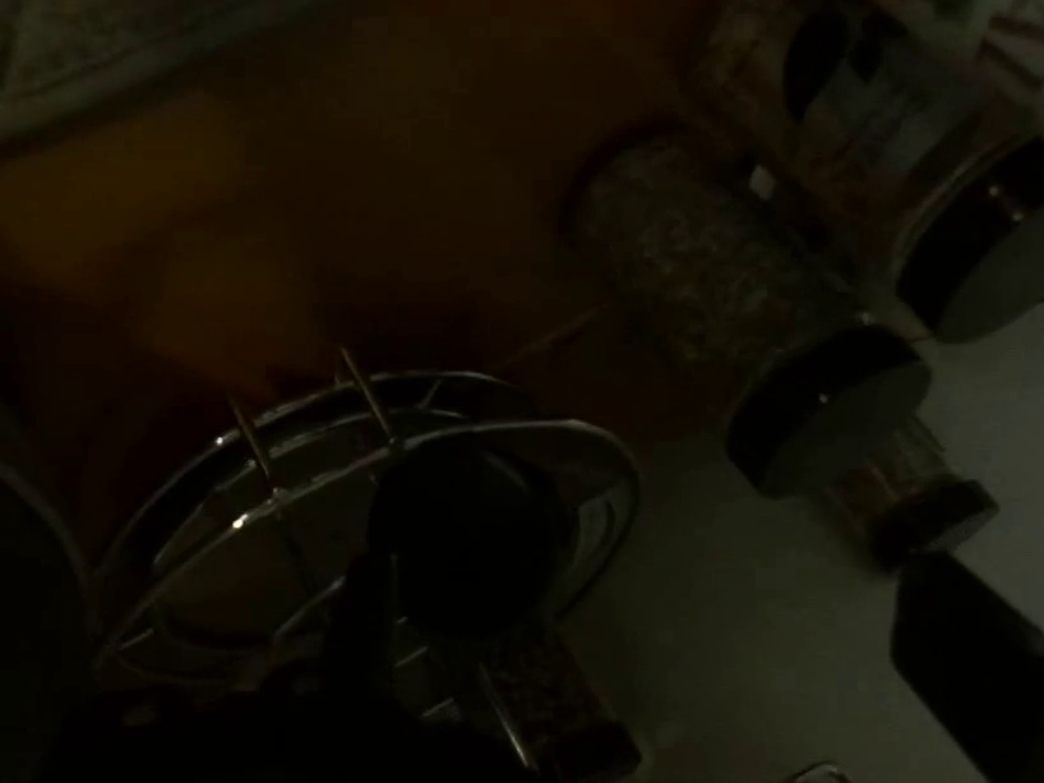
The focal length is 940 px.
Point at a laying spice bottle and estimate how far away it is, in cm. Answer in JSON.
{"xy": [807, 377], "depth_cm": 19.3}
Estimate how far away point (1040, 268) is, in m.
0.185
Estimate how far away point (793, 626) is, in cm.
33.5
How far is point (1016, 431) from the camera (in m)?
0.351
